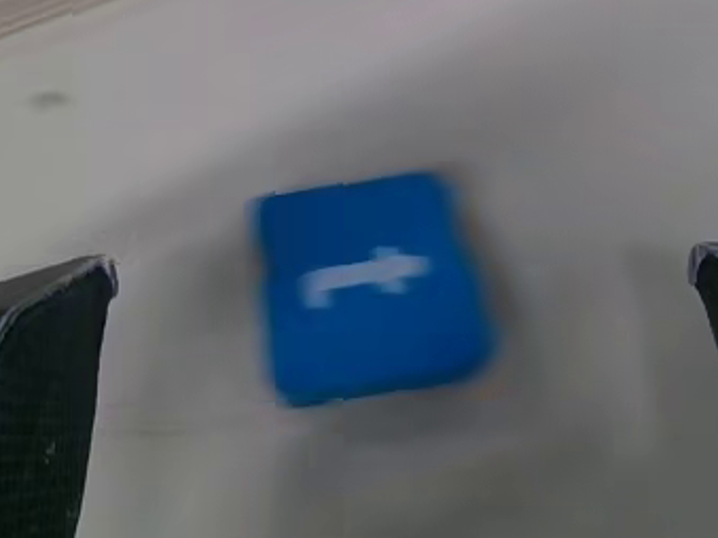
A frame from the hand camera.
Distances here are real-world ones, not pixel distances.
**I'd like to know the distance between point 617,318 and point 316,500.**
From point 617,318 to point 316,500 it is 5.0 centimeters.

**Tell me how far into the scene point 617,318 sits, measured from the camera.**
From the viewpoint of this photo, point 617,318 is 12.1 centimeters away.

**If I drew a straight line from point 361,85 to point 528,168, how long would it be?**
A straight line from point 361,85 to point 528,168 would be 3.2 centimeters long.

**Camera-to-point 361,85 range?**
Measured from the camera, point 361,85 is 14.2 centimeters away.

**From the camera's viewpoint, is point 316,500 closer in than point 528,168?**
yep

